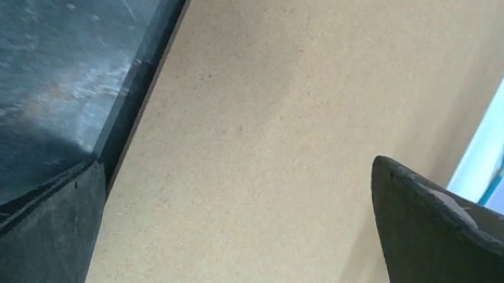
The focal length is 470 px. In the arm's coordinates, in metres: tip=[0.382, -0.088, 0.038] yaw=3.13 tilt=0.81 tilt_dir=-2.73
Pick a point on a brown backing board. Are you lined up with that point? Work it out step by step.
Brown backing board: pixel (351, 29)
Going straight down, the gripper lands at: (184, 132)
Offset right in the picture ≈ 0.092 m
Offset up in the picture ≈ 0.011 m
Picture right, in the arm's axes = (cos(yaw), sin(yaw)) = (cos(3.13), sin(3.13)) = (-1.000, 0.012)
Picture up, in the arm's axes = (-sin(yaw), cos(yaw)) = (-0.012, -1.000)
Move = offset right × picture right + offset up × picture up = 0.092 × (-1.000, 0.012) + 0.011 × (-0.012, -1.000) = (-0.092, -0.010) m
Goal = tip + move = (0.382, -0.088) + (-0.092, -0.010) = (0.290, -0.098) m
Length of the move = √((-0.092)² + (-0.010)²) = 0.093 m
Lined up (within 0.02 m)? 0.093 ≥ 0.02, so no
